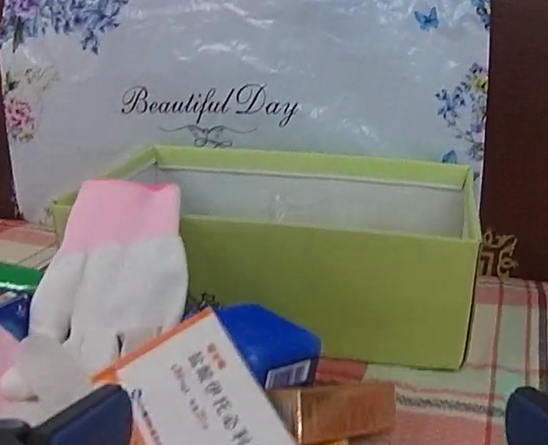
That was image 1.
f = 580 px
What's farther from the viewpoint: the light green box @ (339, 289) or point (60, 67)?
point (60, 67)
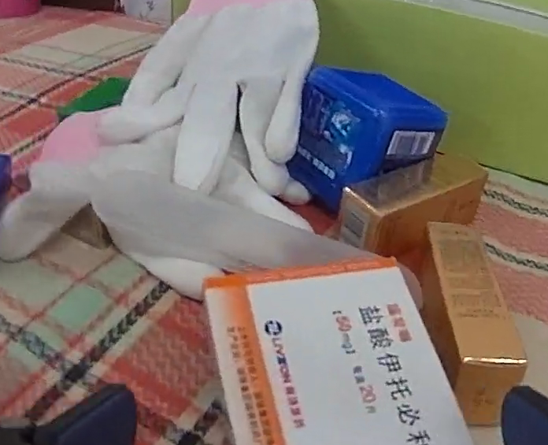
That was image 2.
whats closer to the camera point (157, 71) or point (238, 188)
point (238, 188)
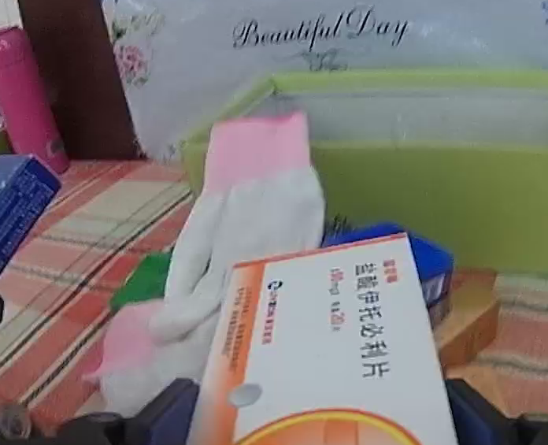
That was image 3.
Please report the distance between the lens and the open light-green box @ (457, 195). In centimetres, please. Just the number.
34
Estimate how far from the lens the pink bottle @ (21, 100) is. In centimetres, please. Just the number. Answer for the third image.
65
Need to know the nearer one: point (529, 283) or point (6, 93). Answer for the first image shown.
point (529, 283)
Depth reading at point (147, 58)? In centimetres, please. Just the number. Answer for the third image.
60
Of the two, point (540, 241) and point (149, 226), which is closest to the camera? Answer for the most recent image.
point (540, 241)
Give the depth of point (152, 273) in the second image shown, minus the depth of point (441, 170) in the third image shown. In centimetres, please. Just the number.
-9
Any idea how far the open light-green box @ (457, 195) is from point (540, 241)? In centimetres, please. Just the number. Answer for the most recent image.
6
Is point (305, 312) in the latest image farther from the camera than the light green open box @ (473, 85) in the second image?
No.
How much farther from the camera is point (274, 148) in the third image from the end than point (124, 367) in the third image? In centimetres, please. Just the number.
20
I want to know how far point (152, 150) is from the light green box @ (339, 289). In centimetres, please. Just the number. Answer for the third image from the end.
25
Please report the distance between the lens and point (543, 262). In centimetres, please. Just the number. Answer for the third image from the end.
46
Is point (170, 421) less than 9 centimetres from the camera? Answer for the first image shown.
No.
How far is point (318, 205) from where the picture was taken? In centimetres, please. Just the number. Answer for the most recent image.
33
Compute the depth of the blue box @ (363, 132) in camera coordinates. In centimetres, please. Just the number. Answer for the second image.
25
